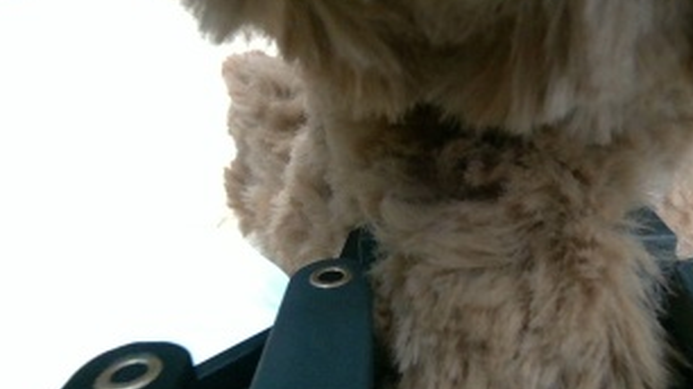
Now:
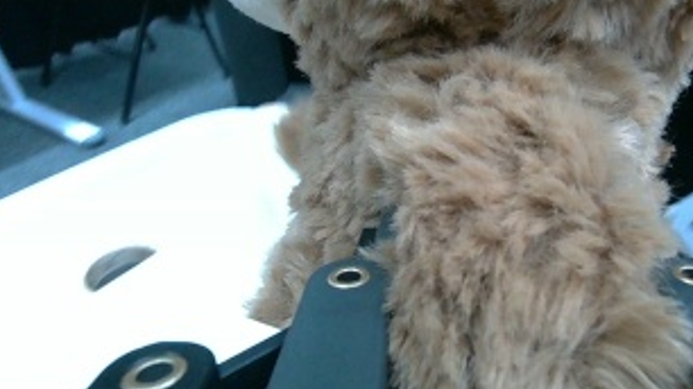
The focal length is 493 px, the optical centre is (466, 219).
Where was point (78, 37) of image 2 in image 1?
out of view
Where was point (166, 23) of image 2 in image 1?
out of view
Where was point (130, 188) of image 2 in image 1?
out of view
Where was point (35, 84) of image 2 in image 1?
out of view
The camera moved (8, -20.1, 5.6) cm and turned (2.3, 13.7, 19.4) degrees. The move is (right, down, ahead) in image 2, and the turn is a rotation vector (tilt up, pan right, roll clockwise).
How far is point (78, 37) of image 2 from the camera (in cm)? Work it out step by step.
Same point in image 1: out of view, so can't triangulate
Depth ≈ 172.6 cm
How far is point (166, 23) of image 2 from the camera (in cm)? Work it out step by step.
Same point in image 1: out of view, so can't triangulate
Depth ≈ 204.3 cm
